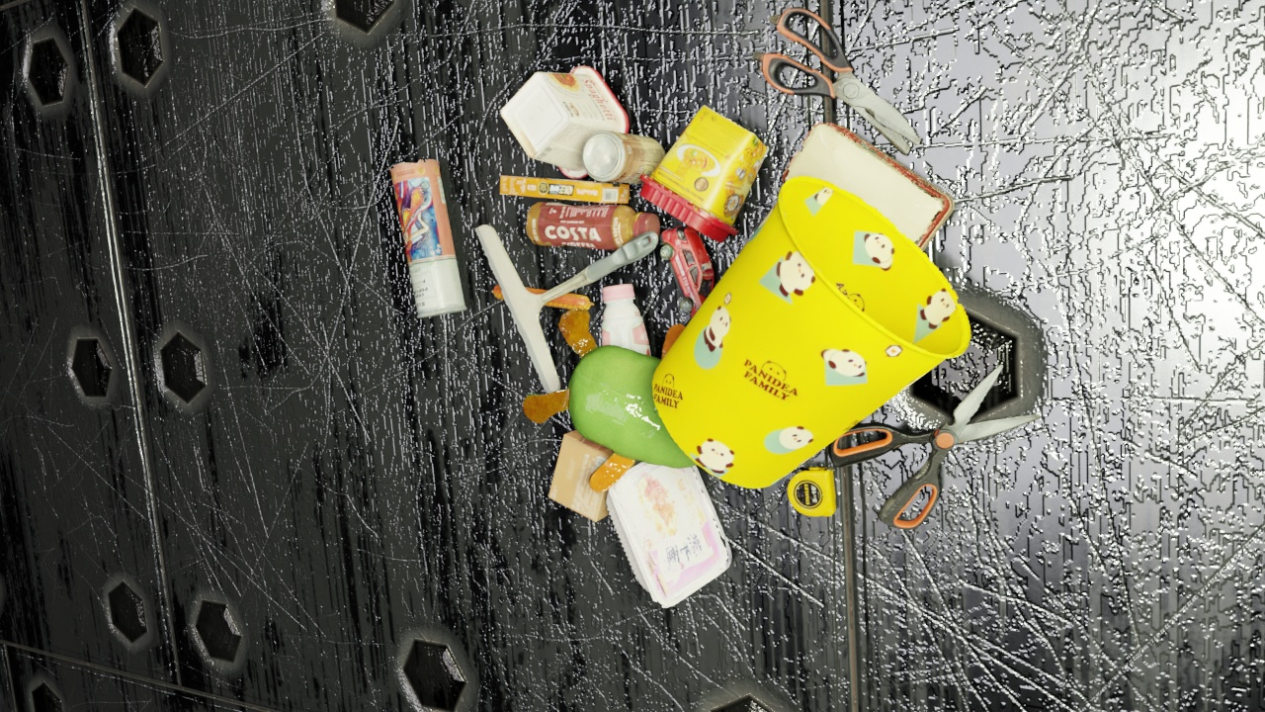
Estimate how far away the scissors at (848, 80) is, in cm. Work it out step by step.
Edges: (758, 56), (919, 143)
Physical size across the view ≈ 20.6 cm
Apparent size = √((919 − 758)² + (143 − 56)²) = 183 px
Focal length ≈ 910 px
Depth = focal length × physical size / apparent size = 910 × 20.6 / 183 = 102.4 cm
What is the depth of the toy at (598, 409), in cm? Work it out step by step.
Edges: (523, 406), (660, 363)
Physical size across the view ≈ 17.1 cm
Apparent size = √((660 − 523)² + (406 − 363)²) = 144 px
Depth = focal length × physical size / apparent size = 910 × 17.1 / 144 = 108.1 cm
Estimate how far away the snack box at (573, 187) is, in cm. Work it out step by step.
Edges: (499, 184), (630, 195)
Physical size across the view ≈ 16.8 cm
Apparent size = √((630 − 499)² + (195 − 184)²) = 131 px
Depth = focal length × physical size / apparent size = 910 × 16.8 / 131 = 116.7 cm
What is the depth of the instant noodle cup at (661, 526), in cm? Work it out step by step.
Edges: (640, 463), (694, 593)
Physical size across the view ≈ 17.7 cm
Apparent size = √((694 − 640)² + (593 − 463)²) = 141 px
Depth = focal length × physical size / apparent size = 910 × 17.7 / 141 = 114.2 cm
